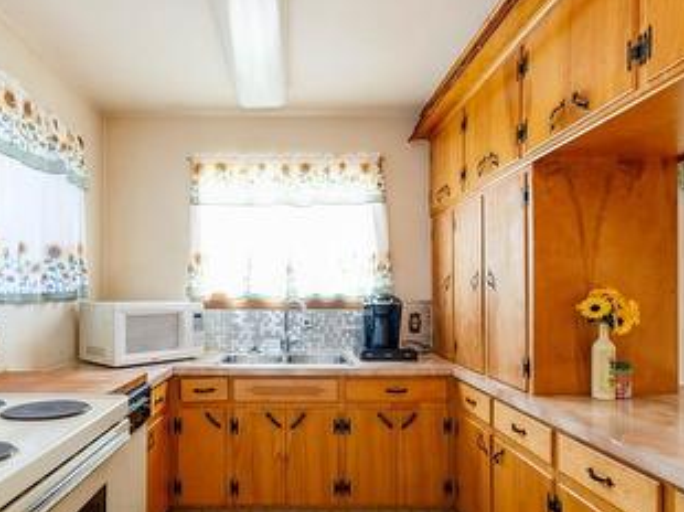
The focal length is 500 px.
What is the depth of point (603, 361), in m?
1.798
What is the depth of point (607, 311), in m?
1.788
